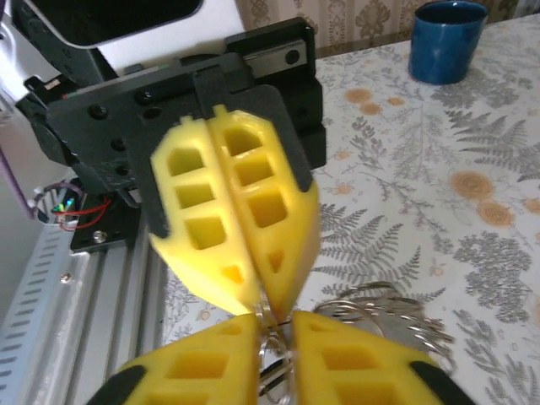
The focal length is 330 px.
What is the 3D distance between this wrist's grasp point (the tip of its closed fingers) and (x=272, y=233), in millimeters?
27

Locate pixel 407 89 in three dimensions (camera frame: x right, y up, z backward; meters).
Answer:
(0.196, 0.164, -0.476)

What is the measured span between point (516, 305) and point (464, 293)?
3.6cm

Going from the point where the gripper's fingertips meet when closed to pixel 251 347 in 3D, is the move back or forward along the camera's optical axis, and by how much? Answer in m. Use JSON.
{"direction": "back", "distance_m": 0.022}

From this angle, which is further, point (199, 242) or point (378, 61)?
point (378, 61)

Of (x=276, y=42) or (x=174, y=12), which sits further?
(x=276, y=42)

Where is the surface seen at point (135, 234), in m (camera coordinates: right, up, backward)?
(-0.148, -0.035, -0.355)

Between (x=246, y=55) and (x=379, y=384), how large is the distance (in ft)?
0.386

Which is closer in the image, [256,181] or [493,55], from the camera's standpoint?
[256,181]

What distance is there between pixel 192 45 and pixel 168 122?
39mm

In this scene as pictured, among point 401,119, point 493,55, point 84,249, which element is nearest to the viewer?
point 84,249

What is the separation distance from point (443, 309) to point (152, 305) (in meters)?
0.250

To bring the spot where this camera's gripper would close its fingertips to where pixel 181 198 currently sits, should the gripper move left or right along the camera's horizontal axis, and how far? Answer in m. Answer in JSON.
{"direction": "left", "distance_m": 0.029}

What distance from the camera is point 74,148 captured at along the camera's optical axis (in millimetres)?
119

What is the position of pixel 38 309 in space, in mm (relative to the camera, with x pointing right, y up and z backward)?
(-223, -102, -310)

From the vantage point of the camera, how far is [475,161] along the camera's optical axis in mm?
361

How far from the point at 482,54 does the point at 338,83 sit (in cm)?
23.5

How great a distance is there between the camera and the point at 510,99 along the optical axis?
427 millimetres

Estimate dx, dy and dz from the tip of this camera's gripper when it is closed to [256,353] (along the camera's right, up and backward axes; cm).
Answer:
(-0.5, 0.1, 1.9)

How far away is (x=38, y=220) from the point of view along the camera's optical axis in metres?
0.396

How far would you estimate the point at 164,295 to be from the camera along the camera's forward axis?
0.306m

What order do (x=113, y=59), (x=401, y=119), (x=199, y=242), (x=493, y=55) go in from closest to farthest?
(x=199, y=242) → (x=113, y=59) → (x=401, y=119) → (x=493, y=55)

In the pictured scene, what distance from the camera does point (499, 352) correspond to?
0.762 ft

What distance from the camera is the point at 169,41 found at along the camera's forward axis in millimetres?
124

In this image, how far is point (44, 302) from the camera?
0.315 meters

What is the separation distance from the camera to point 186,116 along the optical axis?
11.0 centimetres

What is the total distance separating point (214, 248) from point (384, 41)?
746 mm
